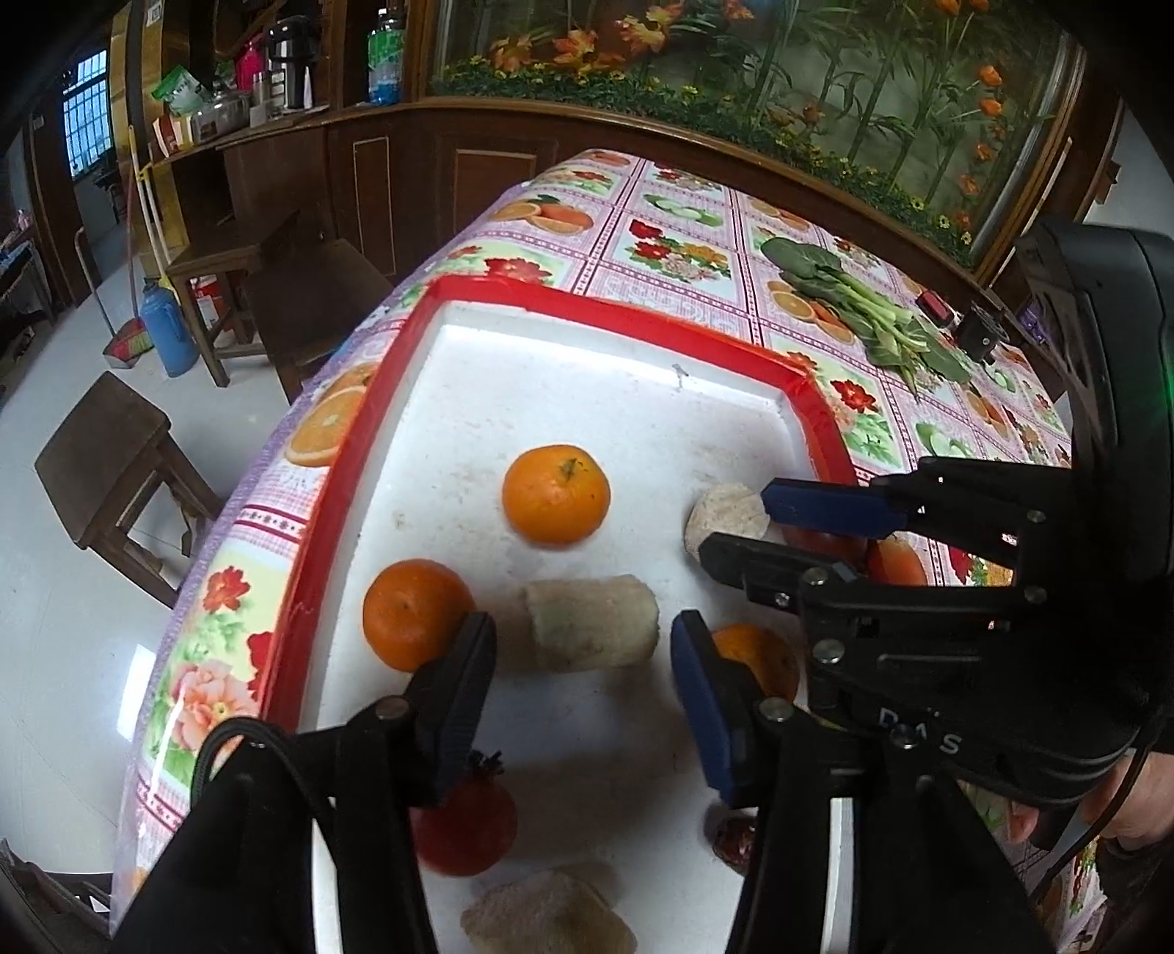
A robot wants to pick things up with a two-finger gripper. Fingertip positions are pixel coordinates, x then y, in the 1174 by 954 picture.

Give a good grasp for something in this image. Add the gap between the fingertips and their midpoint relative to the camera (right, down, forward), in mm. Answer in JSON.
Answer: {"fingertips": [[473, 489], [628, 536]], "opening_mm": 58, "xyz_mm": [-11, 3, 158]}

